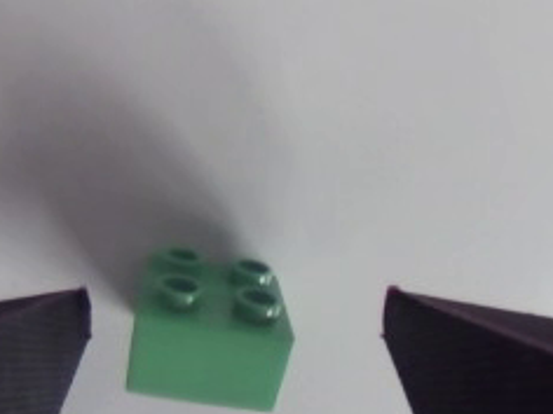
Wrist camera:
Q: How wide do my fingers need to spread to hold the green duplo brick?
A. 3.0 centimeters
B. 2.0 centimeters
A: A
